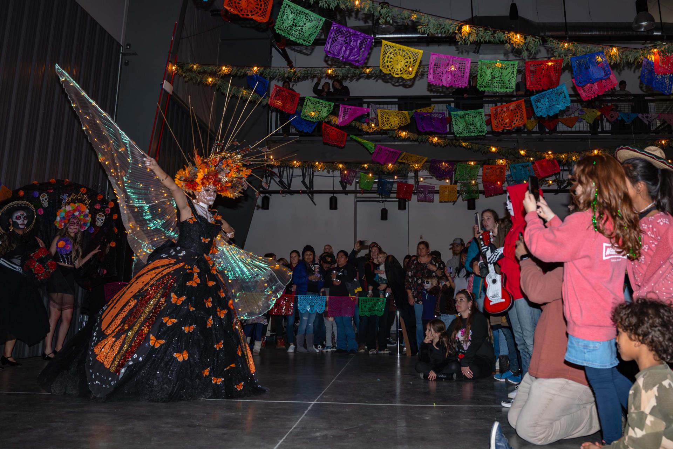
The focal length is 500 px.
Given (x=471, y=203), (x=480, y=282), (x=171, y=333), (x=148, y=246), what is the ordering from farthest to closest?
(x=471, y=203) → (x=480, y=282) → (x=148, y=246) → (x=171, y=333)

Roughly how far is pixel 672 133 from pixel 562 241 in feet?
34.6

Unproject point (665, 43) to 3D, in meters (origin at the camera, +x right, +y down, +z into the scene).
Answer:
(3.82, -2.10, 5.83)

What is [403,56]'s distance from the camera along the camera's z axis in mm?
6105

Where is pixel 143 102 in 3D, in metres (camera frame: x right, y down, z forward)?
(-2.79, -1.76, 7.25)

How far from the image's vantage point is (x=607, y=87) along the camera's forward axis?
21.7ft

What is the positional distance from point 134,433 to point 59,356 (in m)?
1.45

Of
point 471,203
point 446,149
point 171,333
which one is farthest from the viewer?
point 471,203

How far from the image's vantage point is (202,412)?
9.70 feet

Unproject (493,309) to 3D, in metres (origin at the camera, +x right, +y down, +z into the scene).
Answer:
(1.22, 0.66, 3.92)

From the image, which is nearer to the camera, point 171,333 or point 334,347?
point 171,333

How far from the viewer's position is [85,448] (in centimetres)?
222

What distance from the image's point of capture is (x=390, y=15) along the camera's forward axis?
554 centimetres

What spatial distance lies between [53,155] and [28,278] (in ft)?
6.13

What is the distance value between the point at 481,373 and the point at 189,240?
2.92 meters

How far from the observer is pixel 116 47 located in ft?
24.4

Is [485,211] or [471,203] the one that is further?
[471,203]

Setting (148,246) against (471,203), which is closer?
(148,246)

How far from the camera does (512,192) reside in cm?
337

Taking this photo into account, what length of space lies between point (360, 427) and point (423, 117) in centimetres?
794

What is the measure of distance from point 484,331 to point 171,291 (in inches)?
116

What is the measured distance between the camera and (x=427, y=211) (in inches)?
535

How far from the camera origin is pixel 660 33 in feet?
39.7
